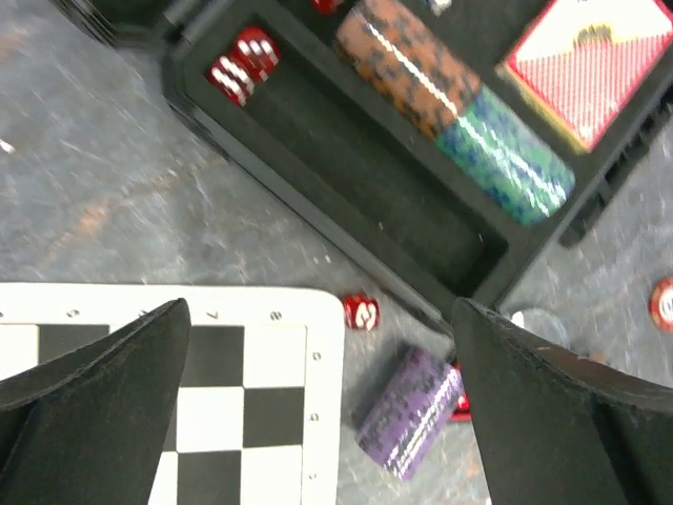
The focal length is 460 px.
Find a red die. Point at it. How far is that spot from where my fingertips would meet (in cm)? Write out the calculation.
Where the fingertips would meet: pixel (320, 311), depth: about 14.9 cm
Red die: pixel (361, 307), depth: about 27.5 cm
Forward = object depth - fingertip depth = 27.5 - 14.9 = 12.6 cm
Right of the fingertips: about 2.3 cm
Down from the fingertips: about 1.4 cm
Distance = sqrt(forward^2 + right^2 + down^2) = sqrt(12.6^2 + 2.3^2 + 1.4^2) = 12.9 cm
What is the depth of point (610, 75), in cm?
23.9
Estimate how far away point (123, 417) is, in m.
0.099
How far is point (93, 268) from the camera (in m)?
0.249
